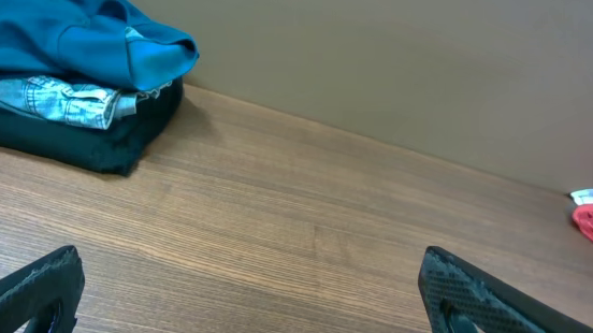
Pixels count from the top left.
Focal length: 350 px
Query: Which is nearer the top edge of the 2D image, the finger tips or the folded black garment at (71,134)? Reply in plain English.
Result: The folded black garment at (71,134) is closer to the top edge than the finger tips.
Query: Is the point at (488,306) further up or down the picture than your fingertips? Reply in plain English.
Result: The point at (488,306) is further down in the picture.
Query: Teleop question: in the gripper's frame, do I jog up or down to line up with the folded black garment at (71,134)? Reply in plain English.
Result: In the gripper's own frame, the vertical direction toward the folded black garment at (71,134) is down.
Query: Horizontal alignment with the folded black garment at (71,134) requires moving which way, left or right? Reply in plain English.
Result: To grasp the folded black garment at (71,134), the jaws have to slide left.
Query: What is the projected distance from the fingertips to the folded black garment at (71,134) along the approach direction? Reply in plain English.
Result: The axial distance from the jaws to the folded black garment at (71,134) is 25.6 centimeters.
